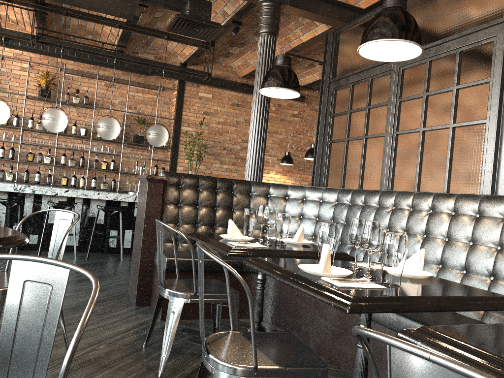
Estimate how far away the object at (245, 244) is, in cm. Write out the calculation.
Edges: (227, 243), (268, 245)
True size ≈ 25.3 cm
Size in the image = √((268 - 227)² + (245 - 243)²) = 41 px
Focal length ≈ 440 px
Depth = focal length · true size / size in the image = 440 · 25.3 / 41 = 271.5 cm
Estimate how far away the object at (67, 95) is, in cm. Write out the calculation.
Edges: (68, 87), (66, 101)
True size ≈ 25.7 cm
Size in the image = √((68 - 66)² + (101 - 87)²) = 14 px
Depth = focal length · true size / size in the image = 440 · 25.7 / 14 = 807.7 cm
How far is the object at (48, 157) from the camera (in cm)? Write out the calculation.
Edges: (48, 148), (49, 163)
True size ≈ 27.0 cm
Size in the image = √((49 - 48)² + (163 - 148)²) = 15 px
Depth = focal length · true size / size in the image = 440 · 27.0 / 15 = 792.0 cm
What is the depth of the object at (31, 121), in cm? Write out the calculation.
Edges: (32, 112), (31, 129)
True size ≈ 28.9 cm
Size in the image = √((32 - 31)² + (129 - 112)²) = 17 px
Depth = focal length · true size / size in the image = 440 · 28.9 / 17 = 748.0 cm
